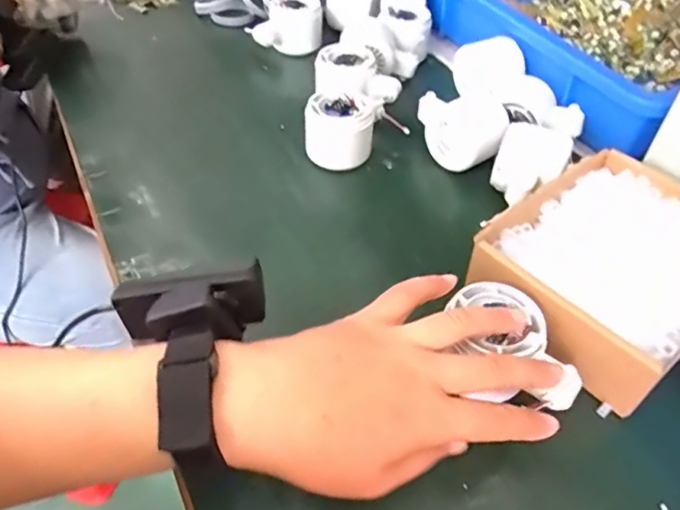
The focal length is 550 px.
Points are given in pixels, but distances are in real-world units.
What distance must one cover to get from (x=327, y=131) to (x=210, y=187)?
12.7cm

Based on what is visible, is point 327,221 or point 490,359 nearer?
point 490,359

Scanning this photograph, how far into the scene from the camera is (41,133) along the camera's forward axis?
0.80 metres

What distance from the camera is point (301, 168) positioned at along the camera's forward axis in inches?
20.13

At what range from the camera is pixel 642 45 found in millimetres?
638

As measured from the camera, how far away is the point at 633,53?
0.63 m

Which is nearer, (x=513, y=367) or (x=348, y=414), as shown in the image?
(x=348, y=414)

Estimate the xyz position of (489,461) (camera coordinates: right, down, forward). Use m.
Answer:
(0.084, 0.117, 0.313)

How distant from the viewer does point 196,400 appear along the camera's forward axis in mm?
228

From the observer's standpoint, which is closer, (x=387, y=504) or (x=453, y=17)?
(x=387, y=504)

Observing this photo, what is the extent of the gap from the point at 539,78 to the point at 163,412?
1.480 feet

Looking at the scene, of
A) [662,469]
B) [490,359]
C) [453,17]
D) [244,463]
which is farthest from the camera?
[453,17]

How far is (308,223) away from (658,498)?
13.63 inches

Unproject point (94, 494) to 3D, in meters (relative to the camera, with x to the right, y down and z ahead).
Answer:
(-0.441, 0.430, 0.996)

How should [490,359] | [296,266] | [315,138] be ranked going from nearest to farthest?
[490,359] < [315,138] < [296,266]

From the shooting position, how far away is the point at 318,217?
528mm

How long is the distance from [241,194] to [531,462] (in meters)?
0.34

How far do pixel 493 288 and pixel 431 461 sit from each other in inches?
4.33

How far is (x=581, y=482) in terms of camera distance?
0.31 metres

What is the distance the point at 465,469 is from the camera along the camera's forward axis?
0.31 m

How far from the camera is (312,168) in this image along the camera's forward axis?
0.51m

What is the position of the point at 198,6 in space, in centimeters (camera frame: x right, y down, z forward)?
(-18.1, -31.8, 71.0)

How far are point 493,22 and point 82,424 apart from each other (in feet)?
1.79
